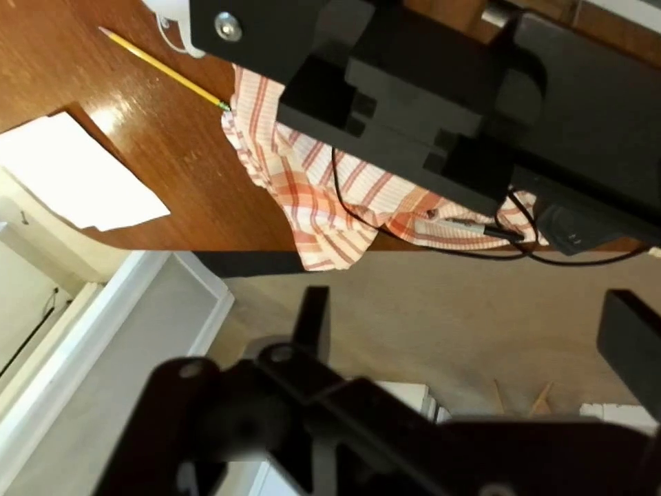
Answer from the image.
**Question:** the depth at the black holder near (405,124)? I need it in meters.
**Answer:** Depth: 0.188 meters.

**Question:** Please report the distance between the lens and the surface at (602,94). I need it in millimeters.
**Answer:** The surface at (602,94) sits about 198 millimeters away.

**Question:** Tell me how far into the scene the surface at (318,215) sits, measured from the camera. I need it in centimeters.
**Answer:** Looks like 69.3 centimeters.

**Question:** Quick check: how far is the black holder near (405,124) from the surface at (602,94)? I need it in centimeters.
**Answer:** About 8.4 centimeters.

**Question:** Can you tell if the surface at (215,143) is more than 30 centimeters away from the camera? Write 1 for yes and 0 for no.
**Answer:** 1

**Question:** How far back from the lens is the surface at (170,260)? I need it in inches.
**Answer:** Somewhere near 102.8 inches.

